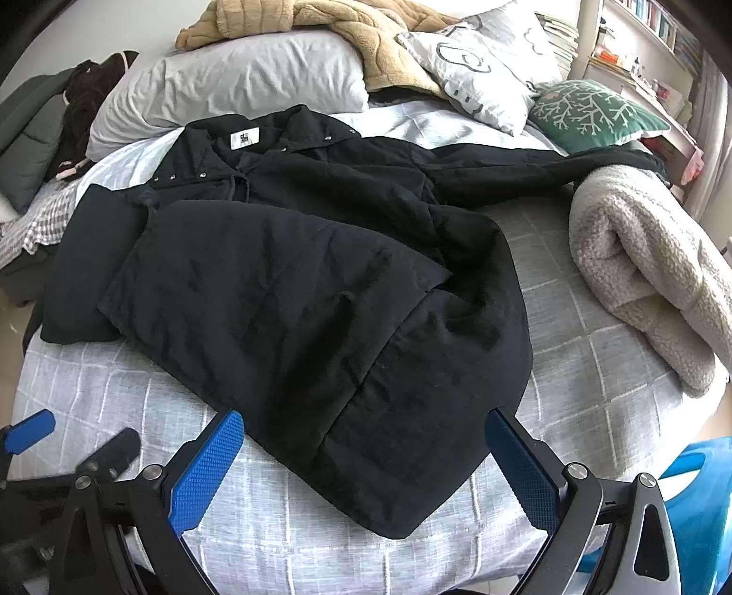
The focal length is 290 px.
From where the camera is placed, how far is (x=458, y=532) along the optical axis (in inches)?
6.32

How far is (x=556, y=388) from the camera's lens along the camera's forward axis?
20.7 cm

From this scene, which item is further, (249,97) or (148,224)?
(249,97)

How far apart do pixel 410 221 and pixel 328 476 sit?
25.5 centimetres

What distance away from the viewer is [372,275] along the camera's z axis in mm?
212

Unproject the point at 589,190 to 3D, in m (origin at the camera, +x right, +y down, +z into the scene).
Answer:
(0.214, -0.110, 0.207)

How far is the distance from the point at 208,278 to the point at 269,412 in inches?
4.68

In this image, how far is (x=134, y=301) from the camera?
8.13 inches

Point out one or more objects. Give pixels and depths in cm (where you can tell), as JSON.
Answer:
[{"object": "green cushion", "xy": [594, 115]}, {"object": "tan fleece blanket", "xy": [338, 20]}, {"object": "rolled beige blanket", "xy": [646, 268]}, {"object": "large black quilted coat", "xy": [292, 287], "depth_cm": 21.6}]

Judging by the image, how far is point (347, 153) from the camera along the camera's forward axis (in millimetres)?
431

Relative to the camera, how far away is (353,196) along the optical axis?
0.337 m

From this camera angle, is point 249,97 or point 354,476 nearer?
point 354,476

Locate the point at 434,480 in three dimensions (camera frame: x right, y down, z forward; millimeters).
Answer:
(43, 113, 152)

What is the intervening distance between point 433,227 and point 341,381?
0.633 ft

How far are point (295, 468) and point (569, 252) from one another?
338 mm

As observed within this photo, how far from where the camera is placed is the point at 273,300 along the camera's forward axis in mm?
214

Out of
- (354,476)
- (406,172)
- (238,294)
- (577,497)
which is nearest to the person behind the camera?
(577,497)

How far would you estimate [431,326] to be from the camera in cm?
19.0
